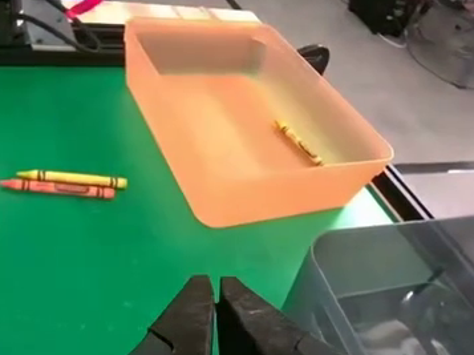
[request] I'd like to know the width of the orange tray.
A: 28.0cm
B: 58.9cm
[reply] A: 28.0cm
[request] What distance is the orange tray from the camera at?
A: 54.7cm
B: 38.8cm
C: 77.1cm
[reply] A: 54.7cm
